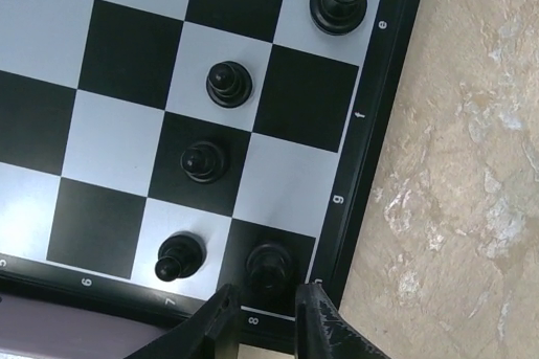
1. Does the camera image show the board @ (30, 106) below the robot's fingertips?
No.
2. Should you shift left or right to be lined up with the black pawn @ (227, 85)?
Left.
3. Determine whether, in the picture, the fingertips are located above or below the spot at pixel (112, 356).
The fingertips appear above the spot at pixel (112, 356) in the picture.
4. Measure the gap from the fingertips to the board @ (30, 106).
Close to 10.8 cm.
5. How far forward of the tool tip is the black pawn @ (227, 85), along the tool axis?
Looks like 5.3 cm.
